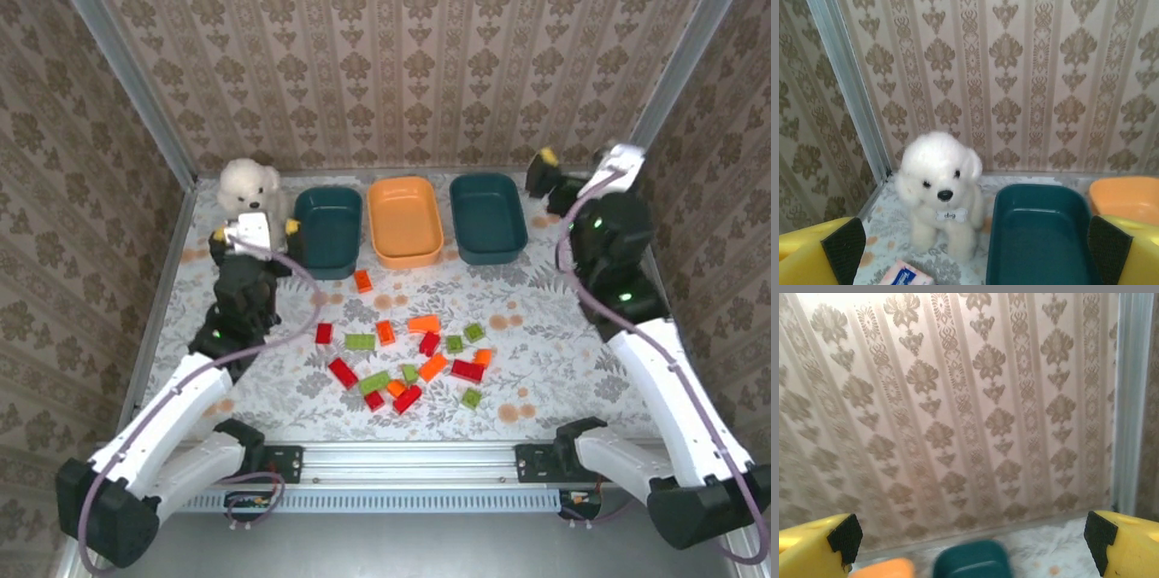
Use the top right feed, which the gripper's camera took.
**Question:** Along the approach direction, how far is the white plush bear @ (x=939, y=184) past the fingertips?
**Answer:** The white plush bear @ (x=939, y=184): 7.9 inches.

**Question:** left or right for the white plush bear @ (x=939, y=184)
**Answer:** Left for the white plush bear @ (x=939, y=184).

